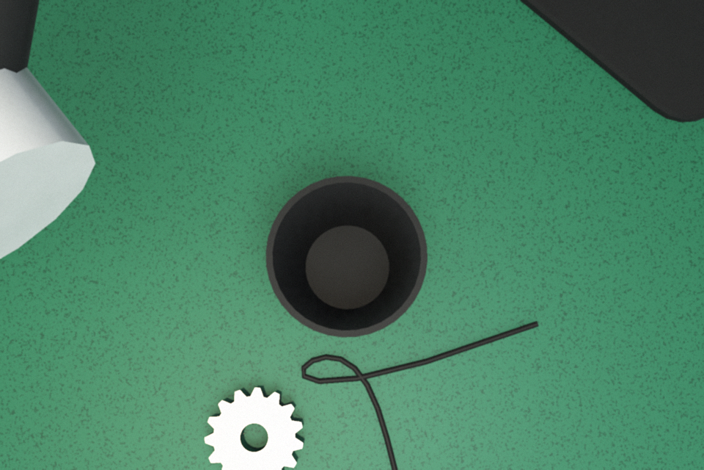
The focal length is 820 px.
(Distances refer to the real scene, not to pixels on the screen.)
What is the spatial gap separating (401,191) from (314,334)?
3.54 inches

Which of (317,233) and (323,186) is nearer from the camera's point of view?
(323,186)

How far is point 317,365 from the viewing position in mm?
432

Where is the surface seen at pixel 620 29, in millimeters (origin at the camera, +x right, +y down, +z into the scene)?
(145, -111, 442)

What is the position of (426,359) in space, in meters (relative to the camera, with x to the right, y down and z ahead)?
(0.039, 0.065, 0.430)

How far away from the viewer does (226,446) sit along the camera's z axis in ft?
1.349

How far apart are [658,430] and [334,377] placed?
173 mm

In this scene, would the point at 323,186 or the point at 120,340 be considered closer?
the point at 323,186

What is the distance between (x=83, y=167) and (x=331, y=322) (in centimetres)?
19.4

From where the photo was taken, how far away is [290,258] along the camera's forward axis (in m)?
0.399

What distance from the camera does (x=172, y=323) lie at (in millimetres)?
435

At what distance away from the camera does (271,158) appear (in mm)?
444

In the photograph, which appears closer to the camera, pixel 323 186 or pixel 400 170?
pixel 323 186

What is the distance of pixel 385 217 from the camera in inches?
15.61

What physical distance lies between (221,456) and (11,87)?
0.894ft

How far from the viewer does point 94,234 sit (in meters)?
0.440

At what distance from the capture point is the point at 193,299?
0.436m

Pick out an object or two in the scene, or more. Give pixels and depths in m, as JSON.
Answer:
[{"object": "gear", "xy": [264, 415], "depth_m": 0.413}]
